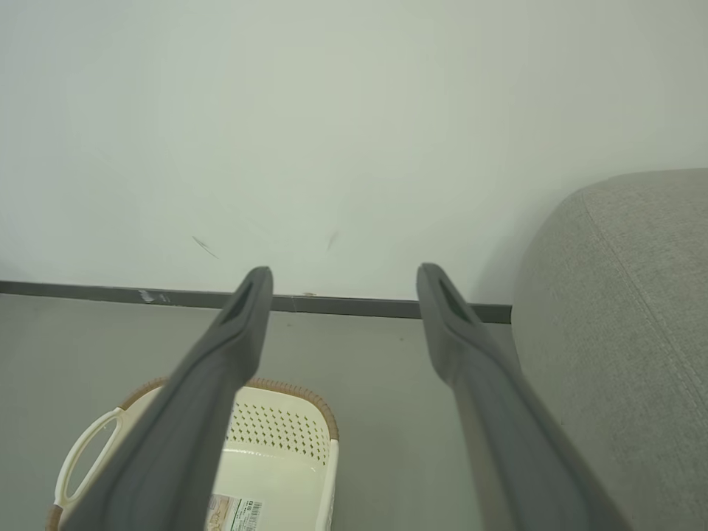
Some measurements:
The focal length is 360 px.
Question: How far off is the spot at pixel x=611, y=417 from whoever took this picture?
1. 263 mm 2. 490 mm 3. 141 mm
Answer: 1

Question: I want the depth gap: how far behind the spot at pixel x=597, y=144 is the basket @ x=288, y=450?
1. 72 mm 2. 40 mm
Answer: 1

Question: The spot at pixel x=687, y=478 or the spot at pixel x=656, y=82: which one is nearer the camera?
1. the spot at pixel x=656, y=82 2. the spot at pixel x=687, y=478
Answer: 2

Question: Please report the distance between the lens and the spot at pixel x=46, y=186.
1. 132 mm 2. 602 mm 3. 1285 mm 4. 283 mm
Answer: 2

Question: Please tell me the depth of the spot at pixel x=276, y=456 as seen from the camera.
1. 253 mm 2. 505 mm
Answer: 2

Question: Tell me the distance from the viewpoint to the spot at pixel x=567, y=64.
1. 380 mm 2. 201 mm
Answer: 1

